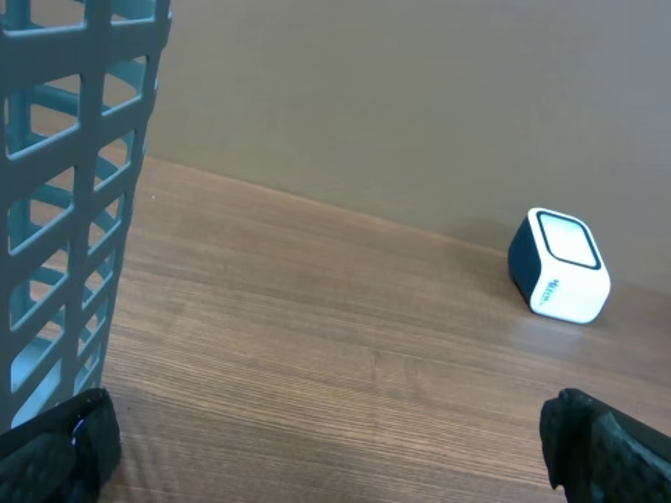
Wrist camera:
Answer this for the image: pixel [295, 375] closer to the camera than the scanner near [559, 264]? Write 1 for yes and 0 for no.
1
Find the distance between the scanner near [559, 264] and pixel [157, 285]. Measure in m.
0.419 metres
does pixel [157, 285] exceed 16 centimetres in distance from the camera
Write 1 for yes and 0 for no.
1
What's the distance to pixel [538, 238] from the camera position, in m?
0.531 metres
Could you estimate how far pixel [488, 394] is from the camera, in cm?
38.0 centimetres
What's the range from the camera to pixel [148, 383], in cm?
29.5 centimetres
